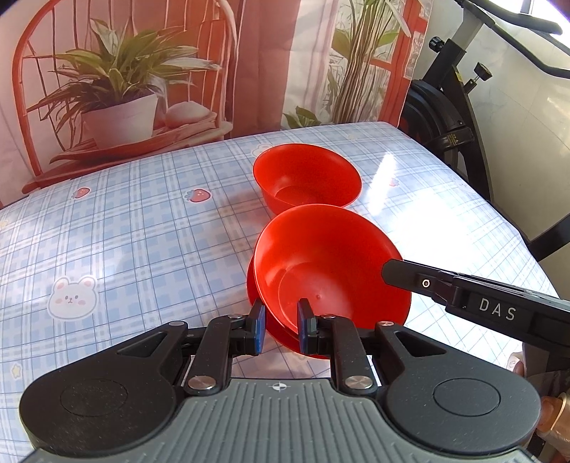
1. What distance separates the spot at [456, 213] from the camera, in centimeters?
34.7 cm.
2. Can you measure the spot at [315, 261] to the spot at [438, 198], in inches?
11.0 in.
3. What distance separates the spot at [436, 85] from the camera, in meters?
0.609 m.
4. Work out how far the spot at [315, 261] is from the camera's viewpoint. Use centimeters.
21.0 cm.
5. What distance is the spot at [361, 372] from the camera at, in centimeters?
6.3 cm.
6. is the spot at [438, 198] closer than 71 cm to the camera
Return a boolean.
True
